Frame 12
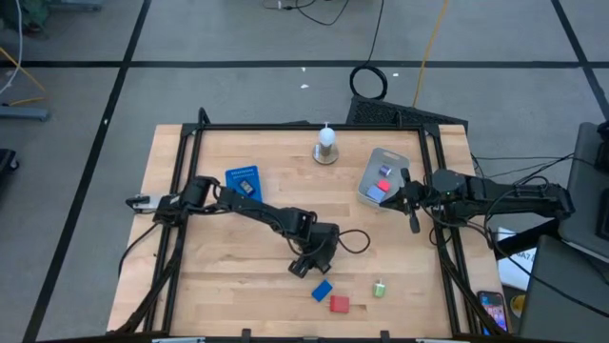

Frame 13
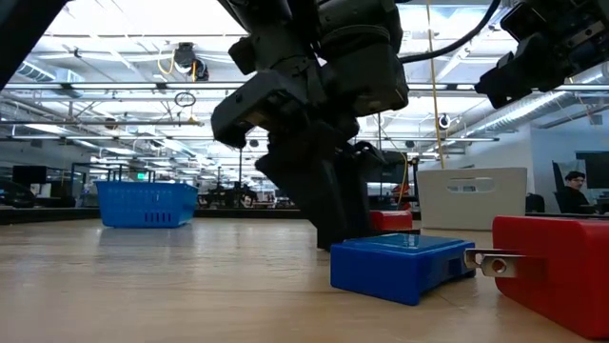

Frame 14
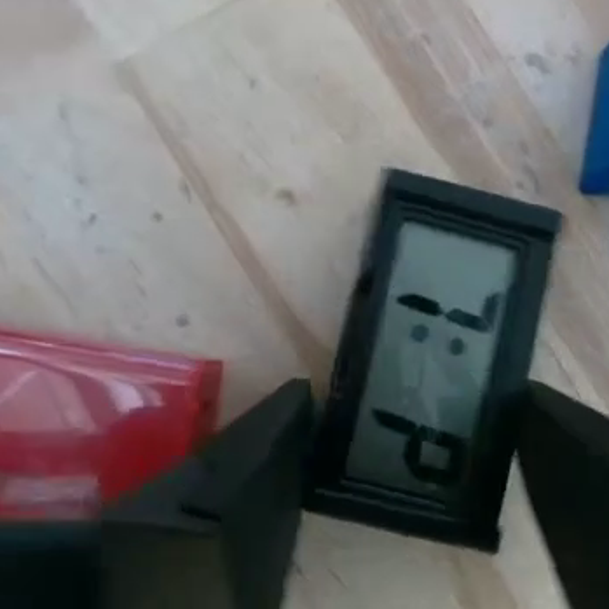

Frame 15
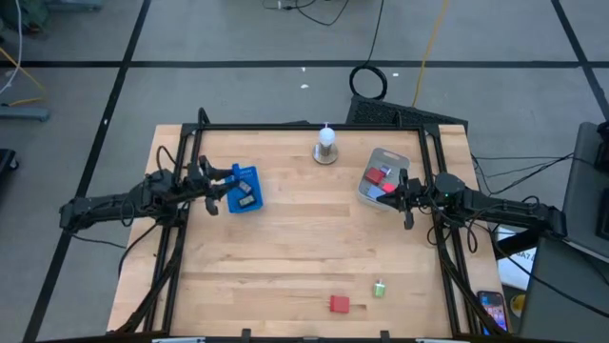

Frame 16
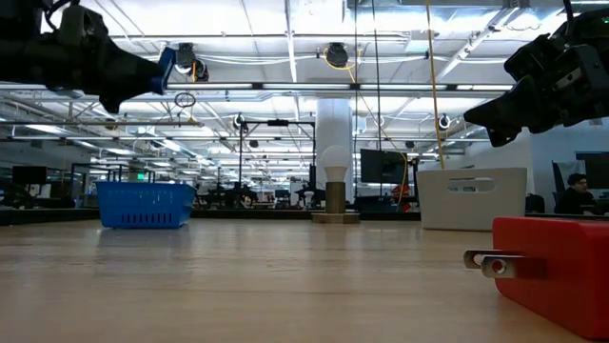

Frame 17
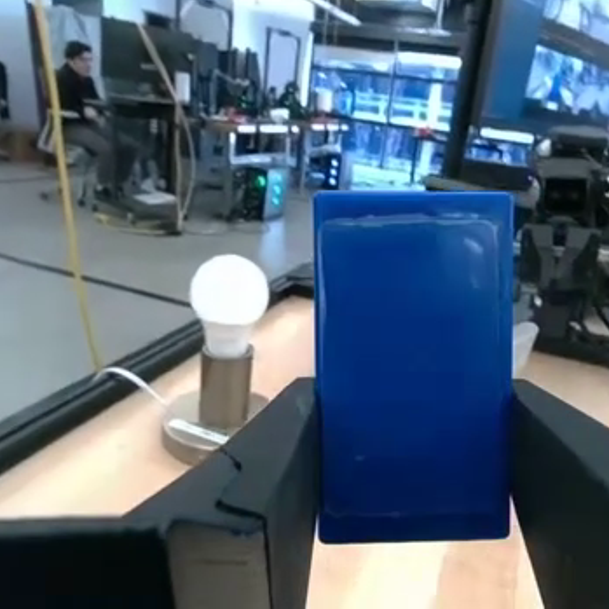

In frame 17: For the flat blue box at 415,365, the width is 3 centimeters.
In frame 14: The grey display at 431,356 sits 10 centimeters from the camera.
